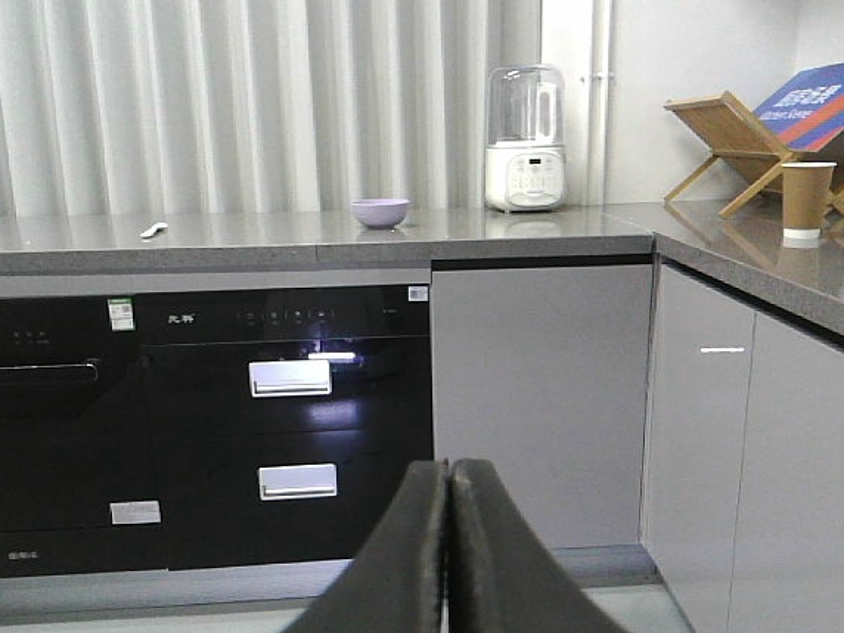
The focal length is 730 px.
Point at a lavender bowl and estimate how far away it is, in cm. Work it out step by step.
Pixel: (378, 211)
Opposite edges: (353, 213), (406, 213)
Size in pixels = 406 - 353 = 53 px
True size: about 11.6 cm
Depth = focal length * true size / size in pixels = 730 * 11.6 / 53 = 159.8 cm
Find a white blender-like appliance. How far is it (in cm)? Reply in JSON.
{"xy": [524, 142], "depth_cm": 184.5}
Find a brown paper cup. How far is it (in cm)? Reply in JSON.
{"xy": [807, 199], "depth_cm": 131.8}
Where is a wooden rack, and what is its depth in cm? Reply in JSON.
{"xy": [757, 142], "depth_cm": 161.9}
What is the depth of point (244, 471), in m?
1.556
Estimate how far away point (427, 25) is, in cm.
191.0
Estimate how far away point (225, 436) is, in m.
1.530
